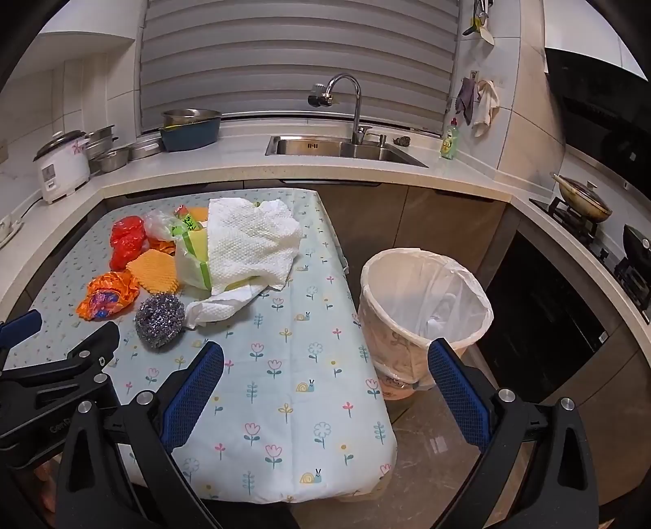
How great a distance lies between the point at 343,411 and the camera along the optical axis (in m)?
0.227

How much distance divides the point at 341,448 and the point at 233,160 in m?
0.751

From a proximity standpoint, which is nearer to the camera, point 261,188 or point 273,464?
point 273,464

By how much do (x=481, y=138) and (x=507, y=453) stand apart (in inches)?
51.44

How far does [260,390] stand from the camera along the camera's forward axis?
0.237 metres

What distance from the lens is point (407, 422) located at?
866 mm

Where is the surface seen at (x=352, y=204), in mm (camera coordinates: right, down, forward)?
(81, -213, 763)

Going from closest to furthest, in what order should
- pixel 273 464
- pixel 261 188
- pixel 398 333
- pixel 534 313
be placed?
pixel 273 464 < pixel 398 333 < pixel 261 188 < pixel 534 313

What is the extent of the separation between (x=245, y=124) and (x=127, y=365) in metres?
1.139

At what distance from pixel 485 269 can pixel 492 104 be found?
785 millimetres

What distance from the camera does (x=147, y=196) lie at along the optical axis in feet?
1.968

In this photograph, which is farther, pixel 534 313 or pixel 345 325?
pixel 534 313

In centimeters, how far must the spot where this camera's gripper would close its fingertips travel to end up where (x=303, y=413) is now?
14.0

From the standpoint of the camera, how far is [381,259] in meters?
0.480

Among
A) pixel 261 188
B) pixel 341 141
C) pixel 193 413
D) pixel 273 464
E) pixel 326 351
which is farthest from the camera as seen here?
pixel 341 141

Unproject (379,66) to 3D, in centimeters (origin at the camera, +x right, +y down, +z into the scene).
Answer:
(26.3, -103.2, 92.5)

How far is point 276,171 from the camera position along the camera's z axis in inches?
25.39

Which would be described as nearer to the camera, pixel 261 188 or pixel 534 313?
pixel 261 188

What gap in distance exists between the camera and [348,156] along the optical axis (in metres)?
1.087

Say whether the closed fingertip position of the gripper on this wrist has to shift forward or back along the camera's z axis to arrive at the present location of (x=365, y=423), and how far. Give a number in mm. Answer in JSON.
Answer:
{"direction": "forward", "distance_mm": 88}

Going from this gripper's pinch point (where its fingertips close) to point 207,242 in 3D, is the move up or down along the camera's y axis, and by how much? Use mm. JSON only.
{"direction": "up", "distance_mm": 76}

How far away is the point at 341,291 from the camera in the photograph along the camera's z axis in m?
0.362

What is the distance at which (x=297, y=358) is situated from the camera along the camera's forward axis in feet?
0.895

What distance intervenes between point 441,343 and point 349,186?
68.5 centimetres

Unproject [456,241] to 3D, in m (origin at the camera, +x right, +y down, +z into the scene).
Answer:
(0.528, -0.132, 0.928)

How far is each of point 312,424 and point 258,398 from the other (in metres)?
0.061

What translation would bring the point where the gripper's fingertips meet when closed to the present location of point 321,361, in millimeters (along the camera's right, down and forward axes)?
(-7, 63, 143)
